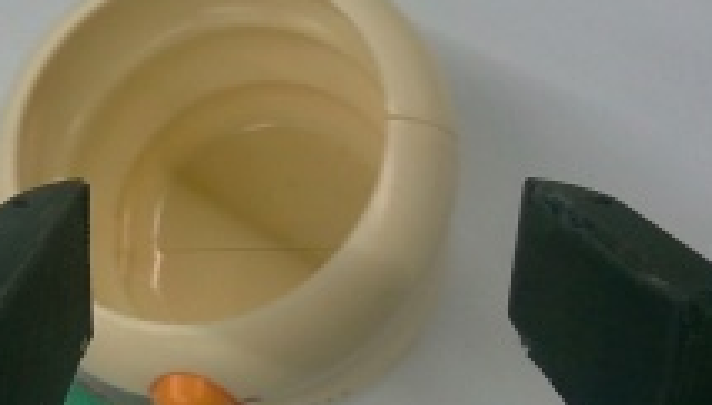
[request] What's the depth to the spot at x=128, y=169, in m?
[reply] The depth is 0.20 m.
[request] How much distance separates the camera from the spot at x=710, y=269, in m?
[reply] Maybe 0.08 m.
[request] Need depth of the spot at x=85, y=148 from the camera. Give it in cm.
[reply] I'd estimate 17 cm.
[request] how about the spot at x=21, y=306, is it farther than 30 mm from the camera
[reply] yes
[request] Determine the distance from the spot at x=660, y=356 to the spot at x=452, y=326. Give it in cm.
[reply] Around 15 cm.
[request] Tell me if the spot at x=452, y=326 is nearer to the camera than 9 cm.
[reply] no
